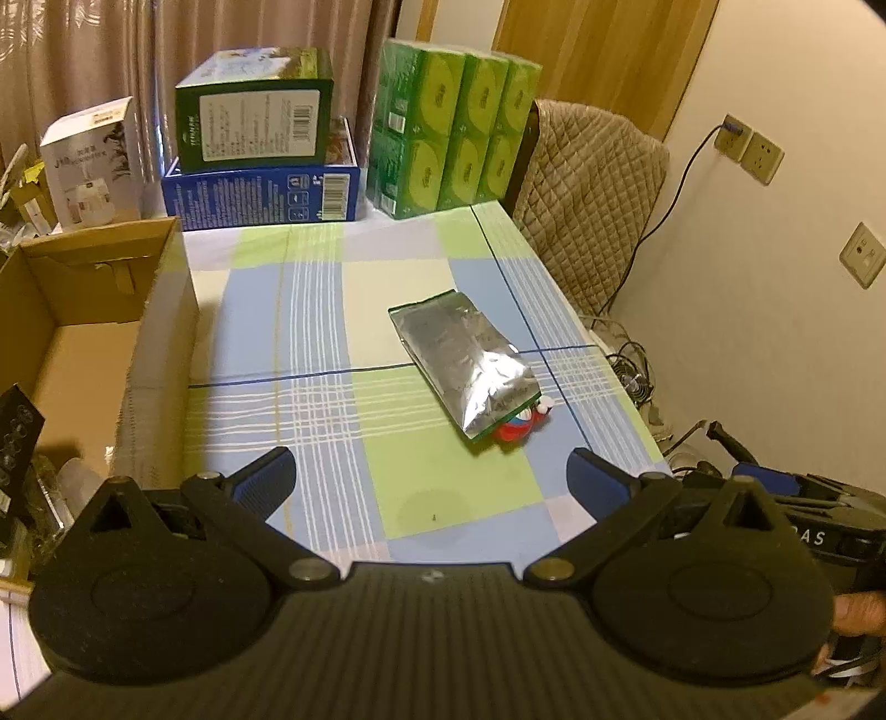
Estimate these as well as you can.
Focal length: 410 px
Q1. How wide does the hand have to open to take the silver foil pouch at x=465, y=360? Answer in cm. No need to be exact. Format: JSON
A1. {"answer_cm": 8}

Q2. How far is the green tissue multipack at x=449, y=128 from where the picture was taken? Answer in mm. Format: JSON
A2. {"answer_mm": 532}

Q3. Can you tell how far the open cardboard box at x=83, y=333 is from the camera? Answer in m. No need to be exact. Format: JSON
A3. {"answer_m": 0.35}

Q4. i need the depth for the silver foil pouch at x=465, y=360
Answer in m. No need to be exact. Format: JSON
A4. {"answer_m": 0.38}

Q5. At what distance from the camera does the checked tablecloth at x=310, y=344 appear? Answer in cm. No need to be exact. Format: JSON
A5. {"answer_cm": 42}

